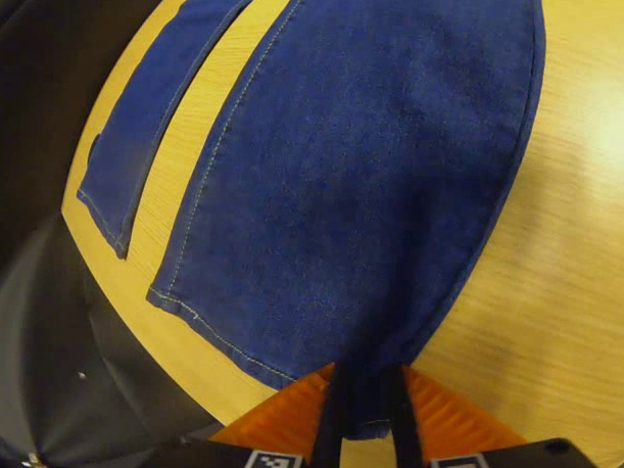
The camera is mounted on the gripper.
Prompt: Please tell me the depth of the surface at (228, 197) as seen from the camera. Answer in mm. No need to be exact.
Response: 208 mm

Prompt: the depth at the surface at (419, 328) (mm)? No need to be exact.
Response: 135 mm

Prompt: distance from camera to the surface at (370, 69) (mm)? No need to be exact.
Response: 156 mm

Prompt: How far away from the viewer does the surface at (483, 39) sit (mm)? No need to be exact.
Response: 120 mm

Prompt: The surface at (578, 134) — depth (mm)? No need to be exact.
Response: 101 mm

